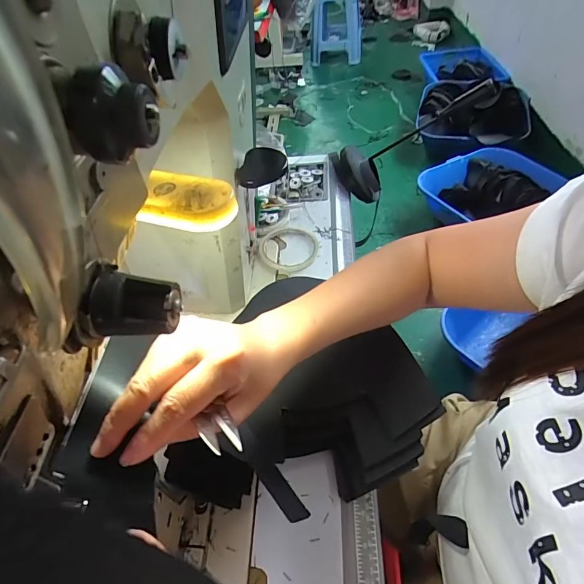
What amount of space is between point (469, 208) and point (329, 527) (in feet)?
5.114

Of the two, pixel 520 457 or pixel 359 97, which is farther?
pixel 359 97

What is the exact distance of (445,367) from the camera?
1310mm

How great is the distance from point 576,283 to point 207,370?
0.243 meters

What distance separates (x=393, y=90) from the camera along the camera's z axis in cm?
236.4

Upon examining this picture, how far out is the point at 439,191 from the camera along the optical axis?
164.1 cm

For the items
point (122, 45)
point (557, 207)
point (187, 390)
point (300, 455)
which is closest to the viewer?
point (122, 45)

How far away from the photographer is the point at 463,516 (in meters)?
0.364

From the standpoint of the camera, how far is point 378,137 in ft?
7.409

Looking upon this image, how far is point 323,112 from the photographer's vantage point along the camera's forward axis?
2501mm

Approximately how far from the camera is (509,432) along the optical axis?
0.834ft

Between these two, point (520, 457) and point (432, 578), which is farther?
point (432, 578)

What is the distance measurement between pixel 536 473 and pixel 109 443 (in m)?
0.249

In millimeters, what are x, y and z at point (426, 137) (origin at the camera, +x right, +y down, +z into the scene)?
(686, -789, 1943)

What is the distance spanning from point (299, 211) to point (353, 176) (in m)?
0.143

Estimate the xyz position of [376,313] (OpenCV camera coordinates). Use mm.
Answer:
(79, 20, 356)

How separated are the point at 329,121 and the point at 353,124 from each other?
150mm

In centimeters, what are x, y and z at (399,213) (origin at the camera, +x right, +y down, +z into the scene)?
(50.3, -37.0, 178.3)

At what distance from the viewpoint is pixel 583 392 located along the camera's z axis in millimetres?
217

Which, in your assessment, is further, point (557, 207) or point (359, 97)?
point (359, 97)

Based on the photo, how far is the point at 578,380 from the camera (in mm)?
222

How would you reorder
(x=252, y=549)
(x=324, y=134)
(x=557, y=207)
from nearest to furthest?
(x=557, y=207), (x=252, y=549), (x=324, y=134)

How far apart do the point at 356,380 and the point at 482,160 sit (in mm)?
1651
